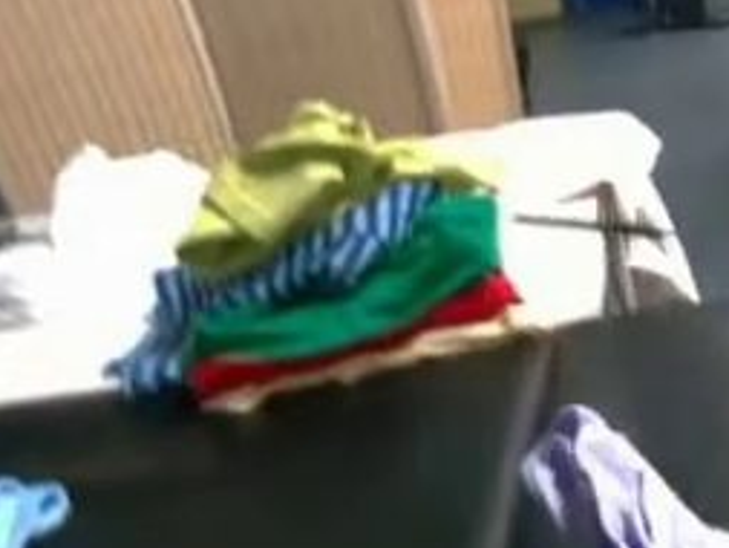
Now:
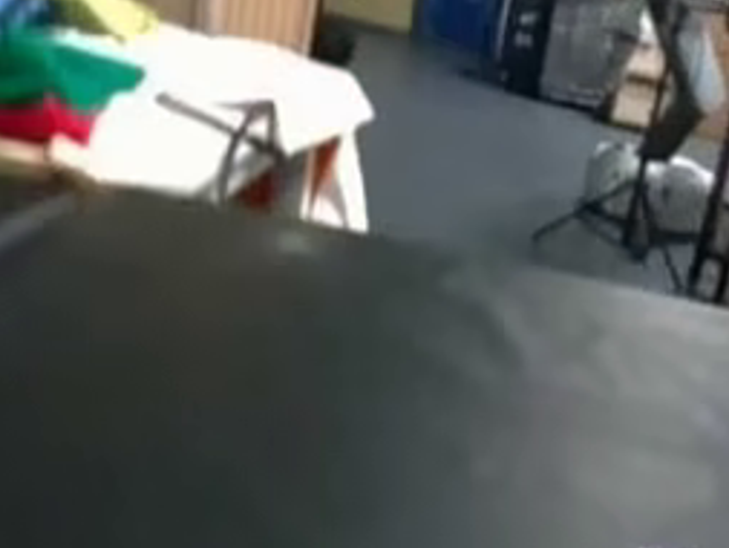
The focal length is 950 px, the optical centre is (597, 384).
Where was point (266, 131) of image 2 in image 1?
[609, 210]
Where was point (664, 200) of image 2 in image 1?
out of view
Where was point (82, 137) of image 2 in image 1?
[515, 294]
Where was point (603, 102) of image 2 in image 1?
out of view
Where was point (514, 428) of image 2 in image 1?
out of view
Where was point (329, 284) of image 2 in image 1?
out of view
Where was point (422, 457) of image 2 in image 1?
out of view
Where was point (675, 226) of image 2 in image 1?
out of view
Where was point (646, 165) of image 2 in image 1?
out of view
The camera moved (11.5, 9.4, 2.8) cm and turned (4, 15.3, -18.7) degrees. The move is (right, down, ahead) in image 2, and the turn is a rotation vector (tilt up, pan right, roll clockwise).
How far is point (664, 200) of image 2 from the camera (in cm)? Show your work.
Same point in image 1: out of view, so can't triangulate
Depth ≈ 368.9 cm
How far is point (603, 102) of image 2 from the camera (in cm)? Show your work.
Same point in image 1: out of view, so can't triangulate
Depth ≈ 602.4 cm
